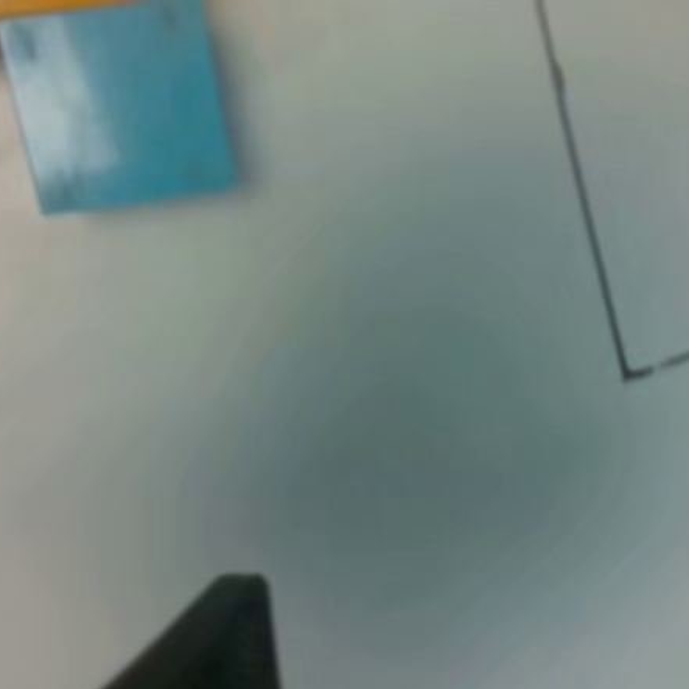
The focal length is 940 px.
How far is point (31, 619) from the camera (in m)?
0.257
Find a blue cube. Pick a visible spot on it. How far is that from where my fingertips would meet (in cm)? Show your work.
Where the fingertips would meet: at (472, 610), depth ~ 12.0 cm
Blue cube: at (115, 101), depth ~ 20.0 cm
Forward = object depth - fingertip depth = 20.0 - 12.0 = 8.0 cm
Right of the fingertips ~ -7.3 cm
Down from the fingertips ~ -8.7 cm
Distance = sqrt(forward**2 + right**2 + down**2) = sqrt(8.0**2 + (-7.3)**2 + (-8.7)**2) = 13.9 cm
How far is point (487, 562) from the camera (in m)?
0.296
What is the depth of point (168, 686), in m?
0.089
